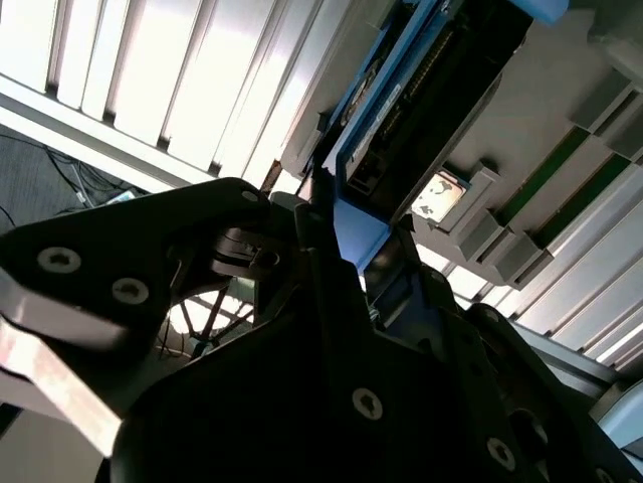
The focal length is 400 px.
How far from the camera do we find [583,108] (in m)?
0.246

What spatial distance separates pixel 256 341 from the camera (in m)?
0.076

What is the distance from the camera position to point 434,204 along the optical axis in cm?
27.6

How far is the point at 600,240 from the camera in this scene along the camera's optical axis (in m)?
0.304

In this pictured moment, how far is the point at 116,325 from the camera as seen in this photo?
0.062 m

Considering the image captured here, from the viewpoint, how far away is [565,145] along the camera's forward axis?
0.858ft

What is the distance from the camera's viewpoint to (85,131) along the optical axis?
28.1 centimetres

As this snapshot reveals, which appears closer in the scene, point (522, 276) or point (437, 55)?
point (437, 55)

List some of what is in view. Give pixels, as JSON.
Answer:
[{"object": "disk", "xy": [427, 96]}]

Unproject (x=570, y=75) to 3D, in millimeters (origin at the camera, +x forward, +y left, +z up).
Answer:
(242, -154, 101)

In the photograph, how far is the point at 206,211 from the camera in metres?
0.095

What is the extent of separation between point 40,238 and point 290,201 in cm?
7.7

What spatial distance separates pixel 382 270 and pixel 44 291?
0.327ft

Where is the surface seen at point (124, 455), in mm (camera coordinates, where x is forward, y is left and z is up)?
(52, 26, -29)

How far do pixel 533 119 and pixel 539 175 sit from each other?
0.040 metres

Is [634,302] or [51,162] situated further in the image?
[51,162]

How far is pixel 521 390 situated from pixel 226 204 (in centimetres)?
8.7

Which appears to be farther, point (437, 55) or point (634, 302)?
point (634, 302)
